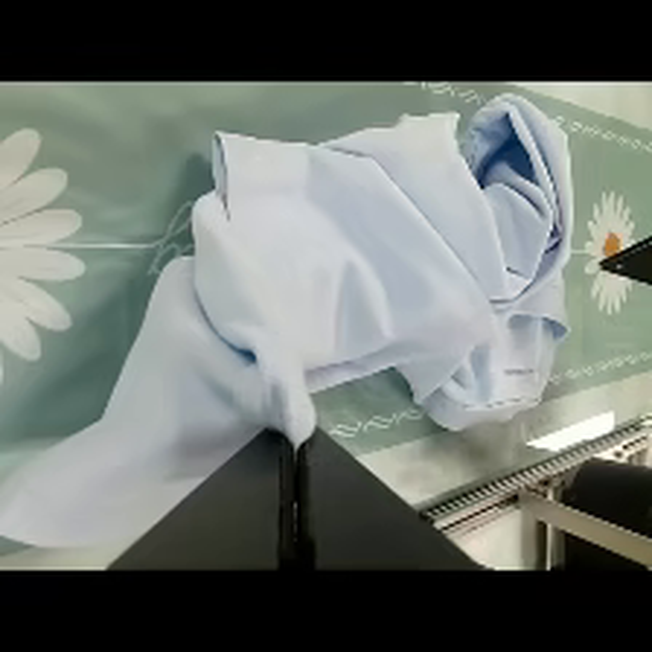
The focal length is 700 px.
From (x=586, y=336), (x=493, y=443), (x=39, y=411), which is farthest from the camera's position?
(x=586, y=336)

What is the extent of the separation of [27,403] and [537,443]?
1.516 ft

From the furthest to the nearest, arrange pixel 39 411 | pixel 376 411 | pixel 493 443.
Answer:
pixel 493 443
pixel 376 411
pixel 39 411

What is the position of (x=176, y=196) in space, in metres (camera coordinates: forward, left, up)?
(0.348, 0.063, 0.070)

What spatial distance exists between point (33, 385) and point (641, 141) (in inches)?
27.75

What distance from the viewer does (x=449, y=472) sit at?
1.723 feet

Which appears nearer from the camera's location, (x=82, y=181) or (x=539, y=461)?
(x=82, y=181)

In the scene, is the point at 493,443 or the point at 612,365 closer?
the point at 493,443

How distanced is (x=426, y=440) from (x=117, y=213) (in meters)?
0.282

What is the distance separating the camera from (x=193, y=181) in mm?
354

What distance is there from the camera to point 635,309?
0.770m

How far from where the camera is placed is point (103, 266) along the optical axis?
0.322m

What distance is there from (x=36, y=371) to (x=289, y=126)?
0.197m

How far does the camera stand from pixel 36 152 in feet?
0.977

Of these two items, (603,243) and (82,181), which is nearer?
(82,181)

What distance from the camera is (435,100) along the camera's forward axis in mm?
494

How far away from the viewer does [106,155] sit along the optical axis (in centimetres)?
32.0

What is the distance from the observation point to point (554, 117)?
0.617 metres

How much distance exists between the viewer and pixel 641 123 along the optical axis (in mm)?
757

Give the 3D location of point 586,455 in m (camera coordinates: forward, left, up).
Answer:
(0.669, -0.271, -0.113)

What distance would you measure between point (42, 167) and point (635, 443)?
689 mm

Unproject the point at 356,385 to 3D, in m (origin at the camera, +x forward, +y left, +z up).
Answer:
(0.448, -0.034, -0.031)
